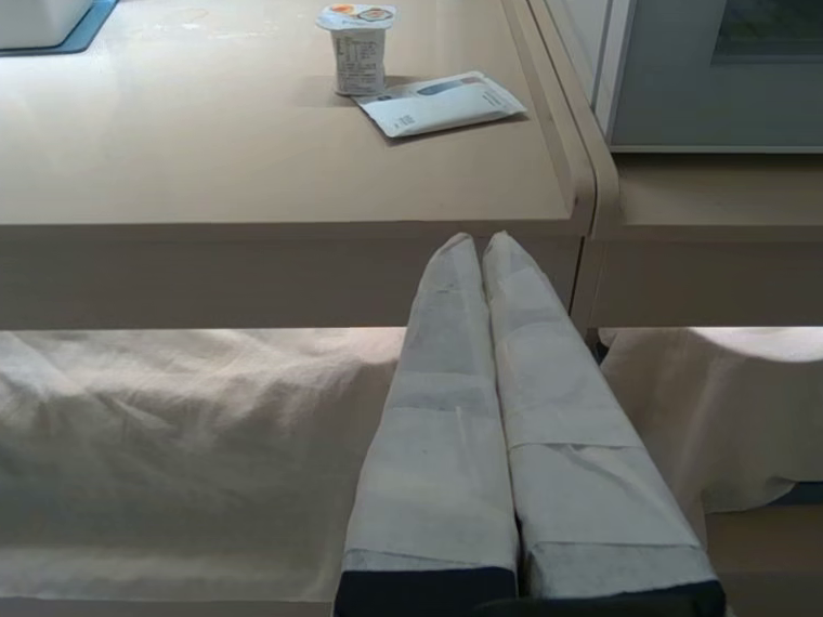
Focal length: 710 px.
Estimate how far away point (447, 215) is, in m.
0.47
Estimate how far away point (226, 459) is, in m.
0.78
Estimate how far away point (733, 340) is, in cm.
74.0
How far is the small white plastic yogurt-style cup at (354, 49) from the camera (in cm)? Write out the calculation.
True size ≈ 7.4 cm
Endpoints: (352, 94), (357, 4)
Apparent size = sqrt((357 - 352)^2 + (94 - 4)^2) = 90 px
Depth = focal length * true size / apparent size = 710 * 7.4 / 90 = 58.4 cm
